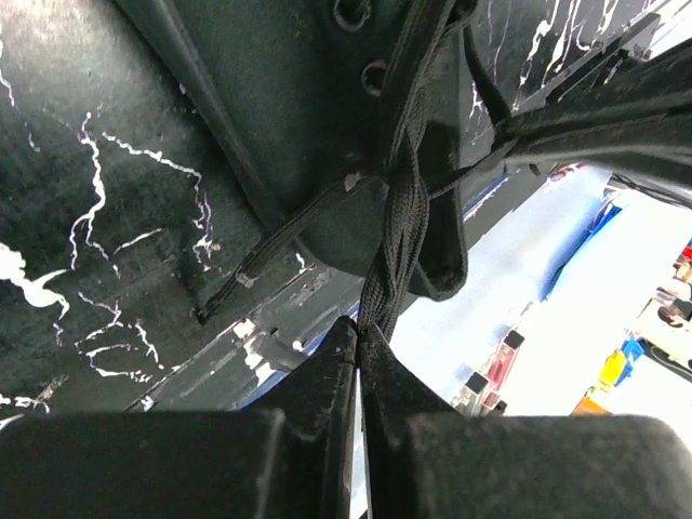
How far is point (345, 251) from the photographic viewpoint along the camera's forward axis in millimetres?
173

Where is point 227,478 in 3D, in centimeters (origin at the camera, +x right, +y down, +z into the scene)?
(-0.8, 1.4, 3.0)

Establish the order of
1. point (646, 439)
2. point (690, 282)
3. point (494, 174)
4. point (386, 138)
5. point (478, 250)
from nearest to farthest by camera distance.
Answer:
point (646, 439)
point (386, 138)
point (494, 174)
point (478, 250)
point (690, 282)

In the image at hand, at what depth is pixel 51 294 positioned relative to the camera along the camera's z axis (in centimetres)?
14.7

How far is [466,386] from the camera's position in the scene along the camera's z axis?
73.7 cm

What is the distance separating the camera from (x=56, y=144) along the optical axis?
126 mm

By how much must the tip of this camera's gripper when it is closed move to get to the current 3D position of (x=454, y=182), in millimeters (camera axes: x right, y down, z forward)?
(32, -45, 4)

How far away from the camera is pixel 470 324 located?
1.838 ft

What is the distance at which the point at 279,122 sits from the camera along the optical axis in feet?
0.421

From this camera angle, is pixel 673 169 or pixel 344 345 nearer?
pixel 344 345

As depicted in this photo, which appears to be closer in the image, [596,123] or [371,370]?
[371,370]

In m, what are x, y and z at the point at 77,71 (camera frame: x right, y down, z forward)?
(-0.068, -0.048, 0.120)

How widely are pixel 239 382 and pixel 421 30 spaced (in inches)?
8.05

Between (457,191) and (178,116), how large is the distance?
96mm

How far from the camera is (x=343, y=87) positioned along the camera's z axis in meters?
0.124

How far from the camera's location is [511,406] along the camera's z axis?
95.6cm

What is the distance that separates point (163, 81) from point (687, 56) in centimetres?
13.9

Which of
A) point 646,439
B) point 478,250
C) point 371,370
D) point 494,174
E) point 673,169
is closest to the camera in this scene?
point 646,439

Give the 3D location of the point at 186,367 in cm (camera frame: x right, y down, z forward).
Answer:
(-7.2, 4.9, 21.5)

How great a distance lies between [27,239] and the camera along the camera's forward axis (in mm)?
133

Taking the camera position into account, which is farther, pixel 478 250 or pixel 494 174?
pixel 478 250

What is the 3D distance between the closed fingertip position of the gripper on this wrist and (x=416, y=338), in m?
0.296

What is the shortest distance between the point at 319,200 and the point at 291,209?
0.048 ft

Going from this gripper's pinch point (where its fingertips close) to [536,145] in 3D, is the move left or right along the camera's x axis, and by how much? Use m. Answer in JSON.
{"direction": "right", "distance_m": 0.054}

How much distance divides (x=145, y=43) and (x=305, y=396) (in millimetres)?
106

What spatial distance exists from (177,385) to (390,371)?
0.156m

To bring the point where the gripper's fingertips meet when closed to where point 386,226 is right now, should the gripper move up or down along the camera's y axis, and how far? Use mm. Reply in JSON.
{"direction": "up", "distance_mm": 28}
